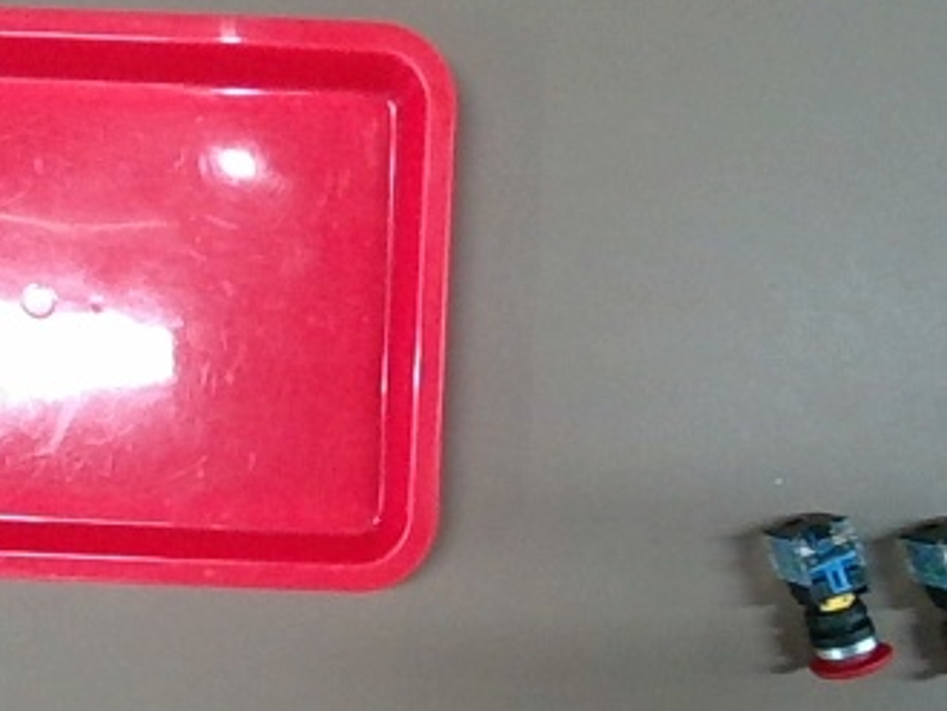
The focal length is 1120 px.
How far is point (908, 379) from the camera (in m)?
0.553
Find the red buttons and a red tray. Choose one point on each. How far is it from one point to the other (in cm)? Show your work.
Red buttons: pixel (819, 597), depth ≈ 52.6 cm
Red tray: pixel (90, 296), depth ≈ 54.4 cm
Difference in the image plane ≈ 37.8 cm
Depth difference = 54.4 − 52.6 = 1.8 cm
Straight-line distance = √(difference in the image plane² + depth difference²) = √(37.8² + 1.8²) = 37.8 cm
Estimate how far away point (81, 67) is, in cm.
53.0
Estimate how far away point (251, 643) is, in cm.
55.6
